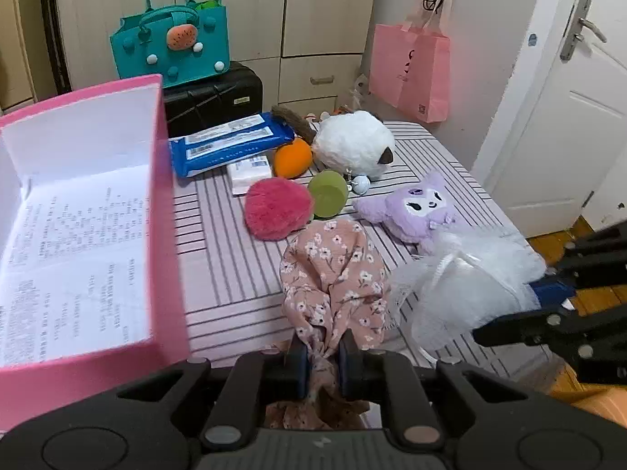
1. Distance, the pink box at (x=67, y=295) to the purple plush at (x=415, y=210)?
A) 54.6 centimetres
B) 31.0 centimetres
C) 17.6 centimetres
B) 31.0 centimetres
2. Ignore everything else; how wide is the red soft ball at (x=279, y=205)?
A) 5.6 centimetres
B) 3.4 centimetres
A) 5.6 centimetres
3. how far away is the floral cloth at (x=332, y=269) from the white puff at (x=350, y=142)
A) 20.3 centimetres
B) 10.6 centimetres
A) 20.3 centimetres
